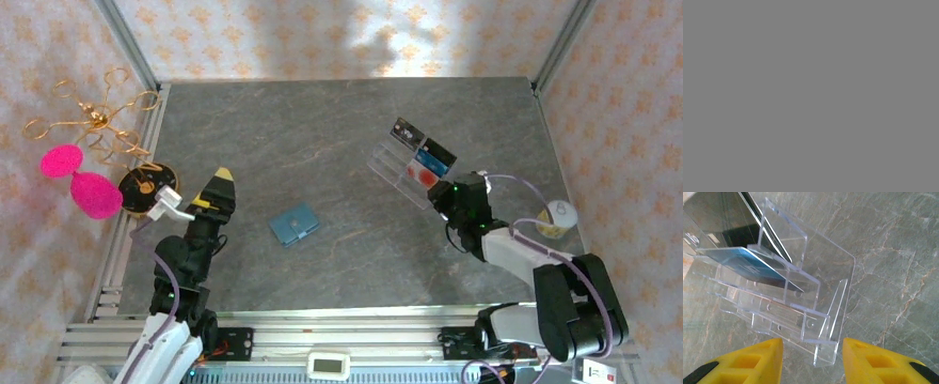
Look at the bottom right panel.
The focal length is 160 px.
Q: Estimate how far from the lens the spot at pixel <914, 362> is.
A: 6.3 centimetres
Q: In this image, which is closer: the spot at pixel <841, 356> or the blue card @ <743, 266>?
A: The blue card @ <743, 266>
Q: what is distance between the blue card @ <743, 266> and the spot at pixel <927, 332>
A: 13.8 centimetres
